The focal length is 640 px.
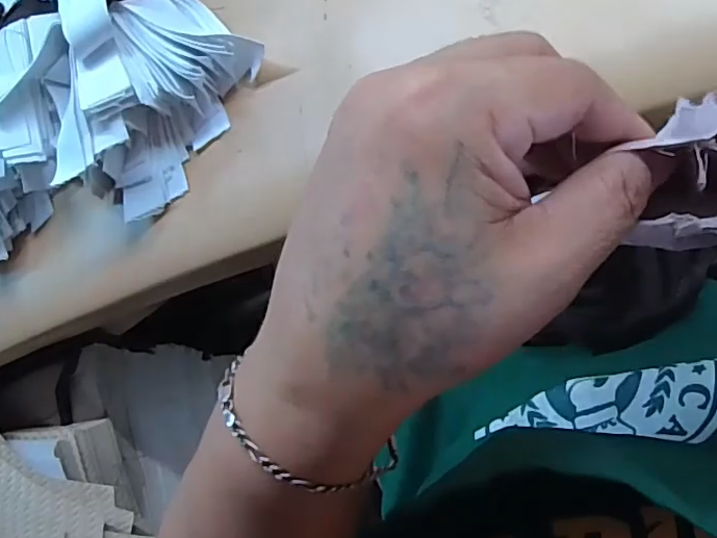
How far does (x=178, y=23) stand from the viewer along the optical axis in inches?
15.39

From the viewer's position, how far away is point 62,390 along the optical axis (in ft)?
2.019

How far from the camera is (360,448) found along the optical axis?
15.1 centimetres

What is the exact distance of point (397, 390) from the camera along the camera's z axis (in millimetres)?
136

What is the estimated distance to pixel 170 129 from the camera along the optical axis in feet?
1.347

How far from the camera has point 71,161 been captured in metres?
0.375

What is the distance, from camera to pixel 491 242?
128mm

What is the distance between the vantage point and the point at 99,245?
0.445 m

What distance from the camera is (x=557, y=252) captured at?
0.132 meters
